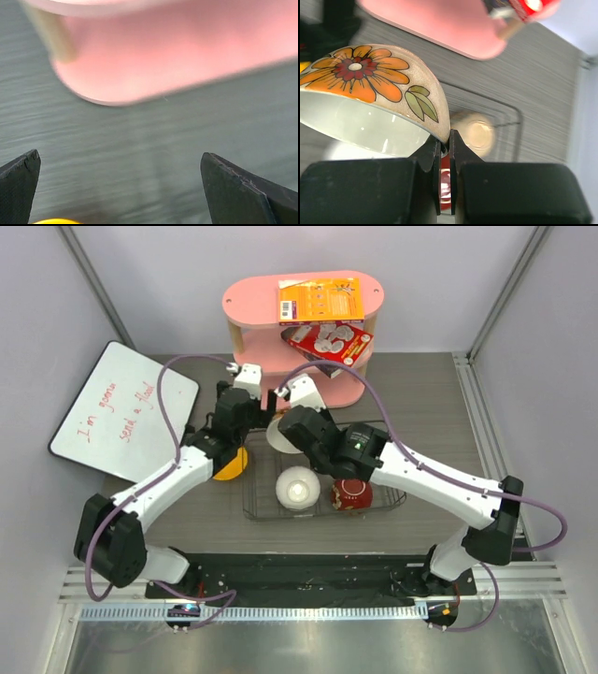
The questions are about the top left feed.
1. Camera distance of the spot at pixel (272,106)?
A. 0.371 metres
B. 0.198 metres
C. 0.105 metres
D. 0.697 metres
A. 0.371 metres
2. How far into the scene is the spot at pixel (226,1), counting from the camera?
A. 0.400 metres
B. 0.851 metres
A. 0.400 metres
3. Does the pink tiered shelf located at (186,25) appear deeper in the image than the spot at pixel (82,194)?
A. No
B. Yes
B. Yes
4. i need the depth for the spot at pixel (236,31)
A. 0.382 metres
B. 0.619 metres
A. 0.382 metres
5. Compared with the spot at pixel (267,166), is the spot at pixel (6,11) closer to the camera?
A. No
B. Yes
A. No
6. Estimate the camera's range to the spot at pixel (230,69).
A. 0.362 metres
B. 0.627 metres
A. 0.362 metres
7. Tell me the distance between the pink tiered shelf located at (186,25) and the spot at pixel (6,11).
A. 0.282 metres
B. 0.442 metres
A. 0.282 metres
